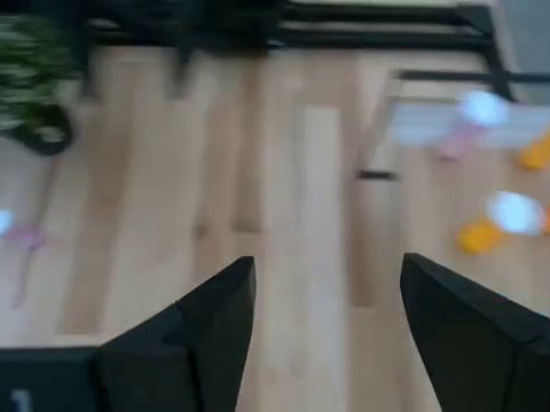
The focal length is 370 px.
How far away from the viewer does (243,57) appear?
54.0cm

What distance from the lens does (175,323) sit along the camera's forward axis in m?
0.066

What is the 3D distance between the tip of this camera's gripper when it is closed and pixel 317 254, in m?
0.321

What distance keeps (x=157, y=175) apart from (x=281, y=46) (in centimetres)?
25.8

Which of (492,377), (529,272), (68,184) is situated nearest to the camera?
(492,377)

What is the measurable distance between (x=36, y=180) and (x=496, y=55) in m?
0.647

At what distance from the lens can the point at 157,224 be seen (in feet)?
1.455

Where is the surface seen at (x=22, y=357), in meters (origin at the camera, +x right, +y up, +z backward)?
(-0.024, -0.014, -0.036)

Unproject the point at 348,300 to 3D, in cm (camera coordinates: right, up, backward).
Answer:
(8.2, -10.4, -40.4)

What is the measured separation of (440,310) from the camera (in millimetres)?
80

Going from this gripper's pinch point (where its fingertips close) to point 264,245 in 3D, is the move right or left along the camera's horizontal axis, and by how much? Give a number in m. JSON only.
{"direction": "left", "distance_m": 0.029}

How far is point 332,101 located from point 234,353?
468mm

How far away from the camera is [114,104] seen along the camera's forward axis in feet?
1.680

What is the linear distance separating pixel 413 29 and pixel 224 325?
597 millimetres

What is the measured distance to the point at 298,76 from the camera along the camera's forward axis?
0.526 meters

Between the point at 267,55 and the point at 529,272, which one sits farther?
the point at 267,55

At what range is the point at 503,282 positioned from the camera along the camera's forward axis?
262 mm

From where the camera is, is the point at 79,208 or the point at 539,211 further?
the point at 79,208

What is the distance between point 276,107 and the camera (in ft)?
1.658

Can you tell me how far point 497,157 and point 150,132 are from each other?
1.320ft

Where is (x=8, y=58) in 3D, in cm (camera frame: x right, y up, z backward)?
(-23.2, 12.9, -33.6)

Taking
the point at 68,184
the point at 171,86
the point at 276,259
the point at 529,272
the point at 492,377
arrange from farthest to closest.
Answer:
the point at 171,86
the point at 68,184
the point at 276,259
the point at 529,272
the point at 492,377

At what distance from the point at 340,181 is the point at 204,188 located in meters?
0.168

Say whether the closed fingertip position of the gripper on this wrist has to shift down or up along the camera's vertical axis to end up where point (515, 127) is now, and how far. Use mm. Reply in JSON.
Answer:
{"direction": "up", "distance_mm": 88}

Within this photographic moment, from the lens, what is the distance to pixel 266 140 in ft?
1.592

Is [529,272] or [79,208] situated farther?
[79,208]

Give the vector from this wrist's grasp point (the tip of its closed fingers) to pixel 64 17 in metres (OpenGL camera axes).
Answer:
(-0.121, 0.113, -0.081)
